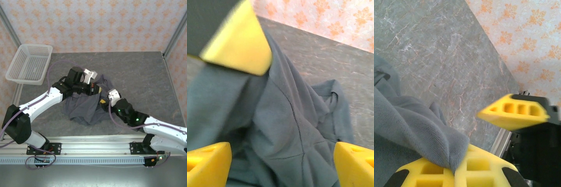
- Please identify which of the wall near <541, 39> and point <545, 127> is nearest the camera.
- Point <545, 127>
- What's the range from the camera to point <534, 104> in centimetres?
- 15.5 cm
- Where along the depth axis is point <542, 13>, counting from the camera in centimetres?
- 53.6 cm
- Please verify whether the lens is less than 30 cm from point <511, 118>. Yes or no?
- Yes
